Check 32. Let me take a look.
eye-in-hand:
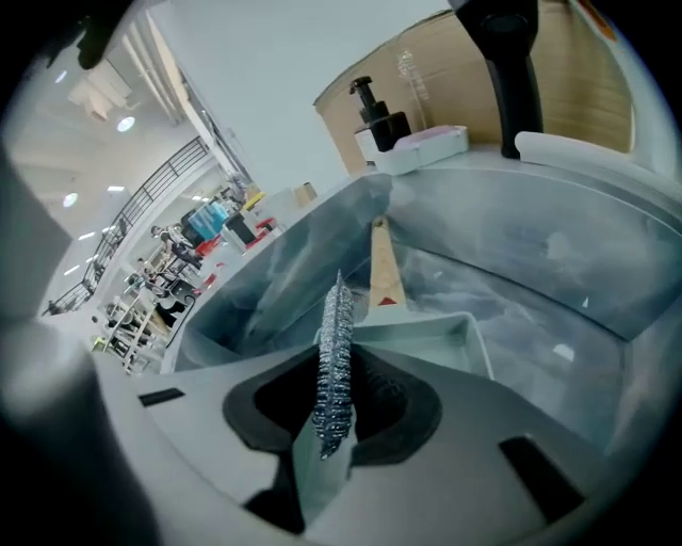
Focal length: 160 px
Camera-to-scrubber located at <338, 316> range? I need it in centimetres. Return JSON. {"result_cm": 9.6}
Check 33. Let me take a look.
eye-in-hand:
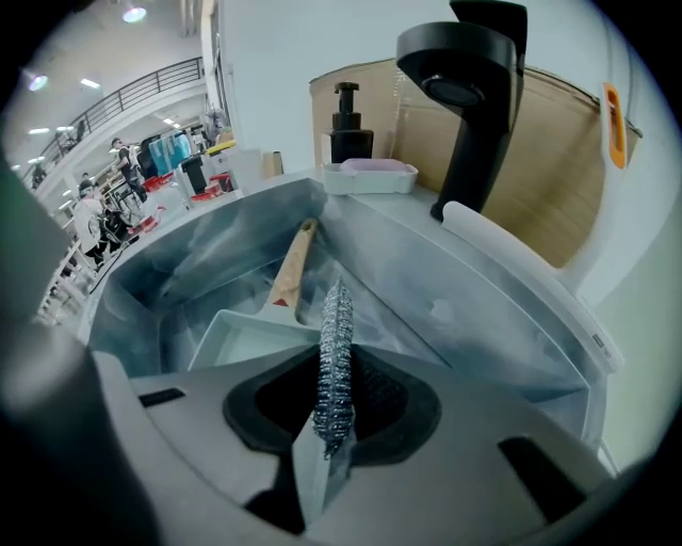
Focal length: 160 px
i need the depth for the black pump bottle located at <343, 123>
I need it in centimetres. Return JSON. {"result_cm": 19.0}
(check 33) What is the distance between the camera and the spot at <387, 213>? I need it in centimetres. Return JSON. {"result_cm": 15.5}
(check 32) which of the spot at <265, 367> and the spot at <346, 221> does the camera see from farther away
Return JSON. {"result": "spot at <346, 221>"}
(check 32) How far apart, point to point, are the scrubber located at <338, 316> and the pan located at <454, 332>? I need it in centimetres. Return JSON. {"result_cm": 12.9}
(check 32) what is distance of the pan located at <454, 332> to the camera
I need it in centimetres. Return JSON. {"result_cm": 13.6}
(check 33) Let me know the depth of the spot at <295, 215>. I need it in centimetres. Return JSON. {"result_cm": 26.1}
